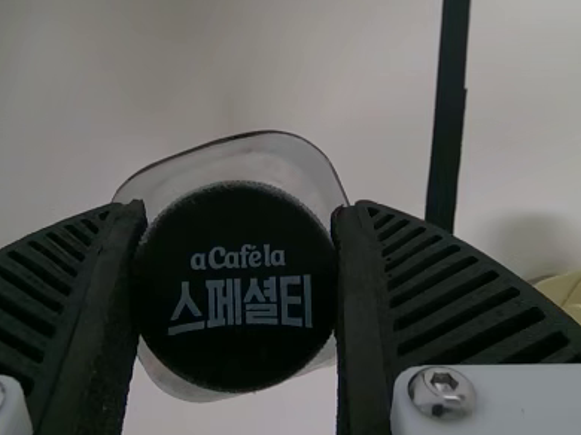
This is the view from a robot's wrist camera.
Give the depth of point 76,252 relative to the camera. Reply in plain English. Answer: Point 76,252 lies at roughly 10.1 centimetres from the camera.
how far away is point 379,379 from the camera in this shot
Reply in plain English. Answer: Relative to the camera, point 379,379 sits at a depth of 7.4 centimetres.
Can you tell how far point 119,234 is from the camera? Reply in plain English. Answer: The depth of point 119,234 is 10.6 centimetres.
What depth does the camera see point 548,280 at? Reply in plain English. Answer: The range from the camera to point 548,280 is 30.9 centimetres.
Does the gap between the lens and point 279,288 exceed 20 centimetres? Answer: No.
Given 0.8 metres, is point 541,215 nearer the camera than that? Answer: Yes.
